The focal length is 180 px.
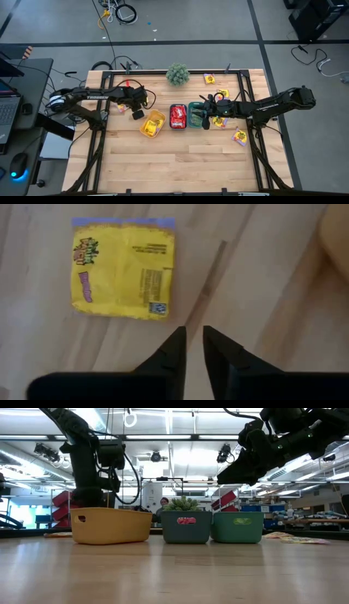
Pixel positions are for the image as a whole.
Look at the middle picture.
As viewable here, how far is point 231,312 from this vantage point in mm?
131

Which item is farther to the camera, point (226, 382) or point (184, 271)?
point (184, 271)

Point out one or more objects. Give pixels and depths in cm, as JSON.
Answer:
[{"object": "loose yellow packet", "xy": [125, 267], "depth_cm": 13.1}]

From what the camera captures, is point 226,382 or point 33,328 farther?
point 33,328

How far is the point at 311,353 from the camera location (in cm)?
12.5

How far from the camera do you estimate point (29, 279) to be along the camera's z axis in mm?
155

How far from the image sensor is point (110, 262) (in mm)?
133

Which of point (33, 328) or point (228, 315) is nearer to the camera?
point (228, 315)

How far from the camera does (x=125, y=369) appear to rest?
5.90 inches

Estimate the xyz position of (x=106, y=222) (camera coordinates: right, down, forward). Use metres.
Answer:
(-0.052, -0.061, 0.136)

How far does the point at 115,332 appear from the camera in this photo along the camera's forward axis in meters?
0.148

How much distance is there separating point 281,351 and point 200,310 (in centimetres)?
6.7

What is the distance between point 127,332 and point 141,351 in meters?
0.019

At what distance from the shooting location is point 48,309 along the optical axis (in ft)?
0.510

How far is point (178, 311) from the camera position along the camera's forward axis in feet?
0.451

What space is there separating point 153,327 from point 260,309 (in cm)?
8.2

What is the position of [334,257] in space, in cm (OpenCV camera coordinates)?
(10.7, -3.0, 11.7)

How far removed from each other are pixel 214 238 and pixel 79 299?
4.48 inches
